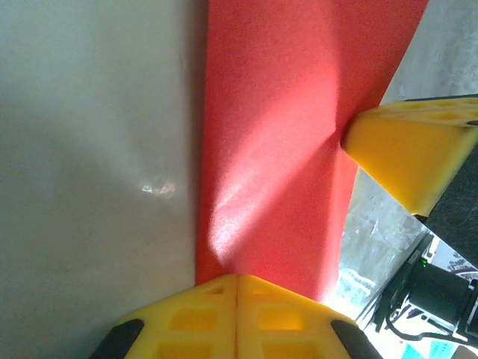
To grasp the paper near column 277, row 149, the jaws have to slide right.
The approach depth from the fingertips to the paper near column 277, row 149 is about 0.4 inches.
